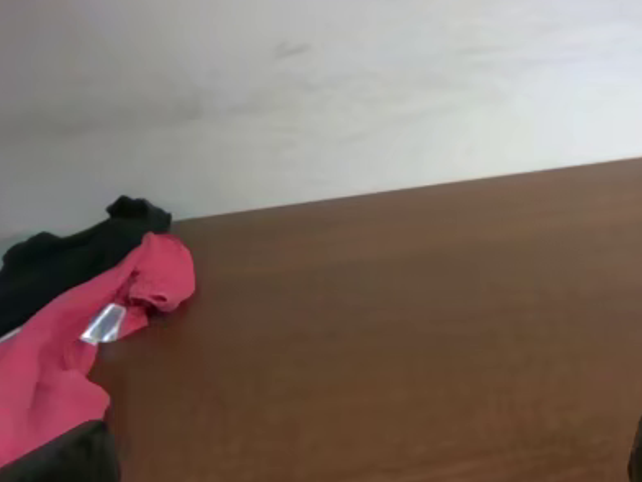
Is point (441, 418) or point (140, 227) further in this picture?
point (140, 227)

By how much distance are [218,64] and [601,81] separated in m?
0.411

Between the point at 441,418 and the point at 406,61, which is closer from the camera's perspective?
the point at 441,418

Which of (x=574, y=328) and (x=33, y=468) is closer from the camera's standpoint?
(x=33, y=468)

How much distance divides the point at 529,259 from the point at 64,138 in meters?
0.504

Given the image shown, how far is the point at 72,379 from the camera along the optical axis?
363 mm

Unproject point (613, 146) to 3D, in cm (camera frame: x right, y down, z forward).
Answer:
(34.1, -11.0, 58.9)

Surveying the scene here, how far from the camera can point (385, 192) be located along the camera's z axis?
620 millimetres

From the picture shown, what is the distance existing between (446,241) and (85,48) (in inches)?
16.13

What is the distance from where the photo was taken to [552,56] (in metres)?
0.546

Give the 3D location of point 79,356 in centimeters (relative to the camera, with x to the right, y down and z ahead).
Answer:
(-17.8, 8.6, 41.3)

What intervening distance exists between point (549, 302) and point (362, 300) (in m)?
0.147

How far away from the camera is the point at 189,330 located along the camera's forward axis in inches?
17.44

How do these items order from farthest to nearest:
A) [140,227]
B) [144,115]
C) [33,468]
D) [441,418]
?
1. [144,115]
2. [140,227]
3. [441,418]
4. [33,468]

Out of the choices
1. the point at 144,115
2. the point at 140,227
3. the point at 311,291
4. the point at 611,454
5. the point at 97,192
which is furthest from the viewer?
the point at 97,192

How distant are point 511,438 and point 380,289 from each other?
181 millimetres

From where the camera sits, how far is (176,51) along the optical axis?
56.3 centimetres

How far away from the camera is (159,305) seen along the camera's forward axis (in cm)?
46.3

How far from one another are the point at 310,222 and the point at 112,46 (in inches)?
10.43

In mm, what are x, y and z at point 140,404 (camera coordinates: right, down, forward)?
(-122, 111, 373)

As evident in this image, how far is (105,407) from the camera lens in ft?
1.208

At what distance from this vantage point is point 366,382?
13.80 inches

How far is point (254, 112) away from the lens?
59.0 cm
